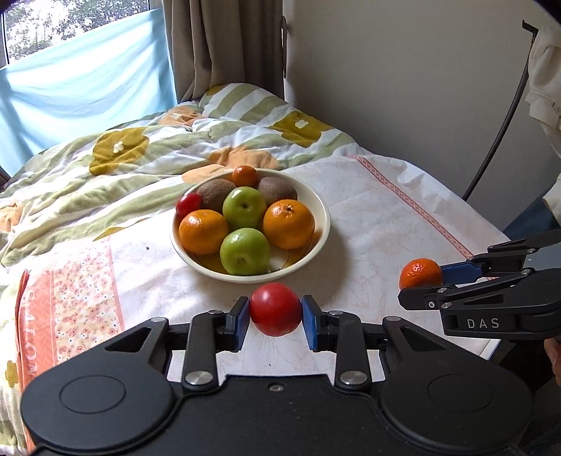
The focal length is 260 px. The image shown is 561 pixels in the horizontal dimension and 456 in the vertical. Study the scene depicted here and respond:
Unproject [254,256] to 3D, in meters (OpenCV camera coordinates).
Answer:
(-0.022, 0.013, 0.267)

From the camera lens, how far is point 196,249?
28.6 cm

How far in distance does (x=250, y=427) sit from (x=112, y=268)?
0.336 metres

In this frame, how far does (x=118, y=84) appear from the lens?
1.027m

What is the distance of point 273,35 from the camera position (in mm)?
1081

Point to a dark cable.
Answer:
(498, 137)

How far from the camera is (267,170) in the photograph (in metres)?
0.386

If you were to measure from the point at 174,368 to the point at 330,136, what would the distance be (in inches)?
32.53

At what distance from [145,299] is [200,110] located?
3.606ft

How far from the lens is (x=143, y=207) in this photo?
25.01 inches

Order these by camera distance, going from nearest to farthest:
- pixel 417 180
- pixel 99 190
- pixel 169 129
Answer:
pixel 417 180 → pixel 99 190 → pixel 169 129

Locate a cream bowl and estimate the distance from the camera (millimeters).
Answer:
(324, 214), 326 millimeters

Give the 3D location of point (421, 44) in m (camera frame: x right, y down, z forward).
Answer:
(0.494, -0.680, 0.589)

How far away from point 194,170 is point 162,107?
2.835ft

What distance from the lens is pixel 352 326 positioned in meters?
0.098

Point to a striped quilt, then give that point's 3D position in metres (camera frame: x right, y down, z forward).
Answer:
[105,165], at (-0.604, -0.279, 0.754)

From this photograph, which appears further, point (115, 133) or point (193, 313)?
point (115, 133)

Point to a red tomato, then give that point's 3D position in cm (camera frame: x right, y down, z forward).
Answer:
(275, 309), at (0.0, 3.7, 14.7)

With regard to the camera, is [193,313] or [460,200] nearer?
[193,313]

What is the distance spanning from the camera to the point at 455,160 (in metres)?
0.710

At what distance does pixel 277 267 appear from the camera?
305 millimetres

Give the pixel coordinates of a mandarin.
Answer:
(420, 273)
